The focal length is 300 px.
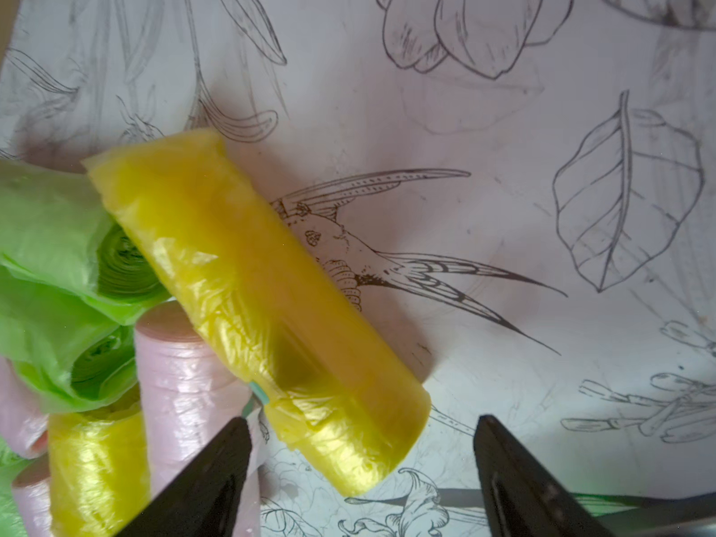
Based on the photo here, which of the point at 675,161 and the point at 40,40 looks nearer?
the point at 675,161

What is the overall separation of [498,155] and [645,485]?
134 mm

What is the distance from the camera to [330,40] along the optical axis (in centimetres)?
11.8

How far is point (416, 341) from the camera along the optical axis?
13.7 cm

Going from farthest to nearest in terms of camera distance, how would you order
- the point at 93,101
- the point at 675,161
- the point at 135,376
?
the point at 135,376 > the point at 93,101 > the point at 675,161

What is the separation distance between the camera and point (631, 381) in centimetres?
11.1

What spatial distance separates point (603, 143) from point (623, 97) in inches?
0.51

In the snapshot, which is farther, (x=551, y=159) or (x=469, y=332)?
(x=469, y=332)

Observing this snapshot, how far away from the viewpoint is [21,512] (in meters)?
0.225

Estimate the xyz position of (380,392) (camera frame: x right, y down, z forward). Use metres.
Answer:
(0.008, 0.042, 0.110)

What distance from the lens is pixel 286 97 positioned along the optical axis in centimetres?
13.0

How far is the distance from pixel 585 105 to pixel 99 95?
230 mm

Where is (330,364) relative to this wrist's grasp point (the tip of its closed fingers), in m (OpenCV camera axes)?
(-0.011, -0.018, 0.011)

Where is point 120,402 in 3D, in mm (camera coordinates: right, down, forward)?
(-145, 76, 187)

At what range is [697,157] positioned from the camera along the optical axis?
0.297 feet

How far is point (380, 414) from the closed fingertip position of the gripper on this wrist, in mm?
13

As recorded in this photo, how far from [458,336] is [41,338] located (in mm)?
209

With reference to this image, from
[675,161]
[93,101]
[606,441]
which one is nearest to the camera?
[675,161]

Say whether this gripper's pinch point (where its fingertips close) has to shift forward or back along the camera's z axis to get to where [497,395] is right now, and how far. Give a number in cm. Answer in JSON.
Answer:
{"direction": "forward", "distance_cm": 3.4}

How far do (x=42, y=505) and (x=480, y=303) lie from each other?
0.326 meters

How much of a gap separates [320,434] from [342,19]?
0.143 metres

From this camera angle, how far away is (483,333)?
0.125m

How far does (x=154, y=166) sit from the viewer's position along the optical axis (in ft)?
0.349

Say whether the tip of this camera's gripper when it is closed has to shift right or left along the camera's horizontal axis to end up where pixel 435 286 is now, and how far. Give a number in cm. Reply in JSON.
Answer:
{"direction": "right", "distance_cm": 3.1}

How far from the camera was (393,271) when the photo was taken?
133 mm

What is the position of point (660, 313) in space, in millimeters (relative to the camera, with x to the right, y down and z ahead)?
(105, 14, 103)

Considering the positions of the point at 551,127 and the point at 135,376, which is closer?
the point at 551,127
